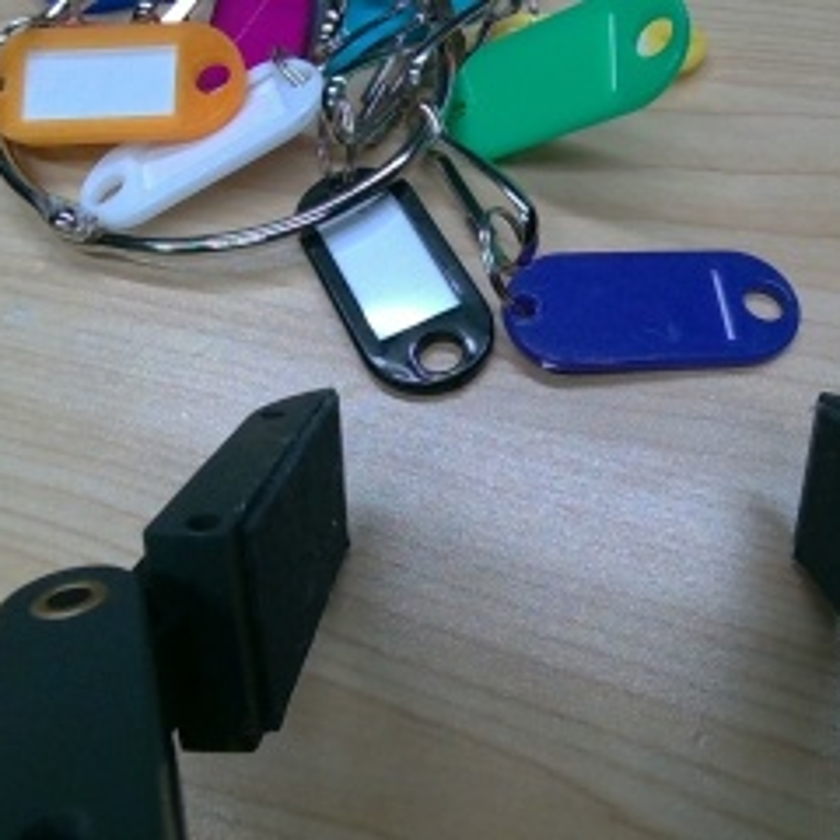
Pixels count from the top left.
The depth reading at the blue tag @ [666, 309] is 123 mm.
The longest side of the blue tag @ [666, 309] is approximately 48 mm.
